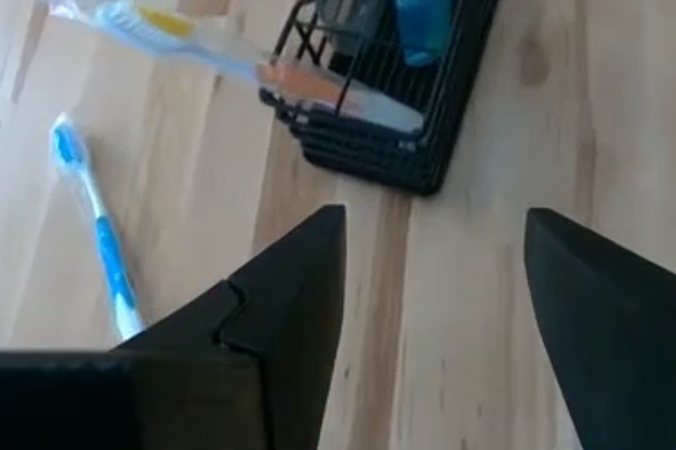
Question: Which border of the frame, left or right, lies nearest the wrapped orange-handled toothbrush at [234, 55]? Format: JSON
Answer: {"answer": "left"}

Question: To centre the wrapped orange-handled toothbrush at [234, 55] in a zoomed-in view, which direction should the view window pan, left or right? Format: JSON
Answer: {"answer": "left"}

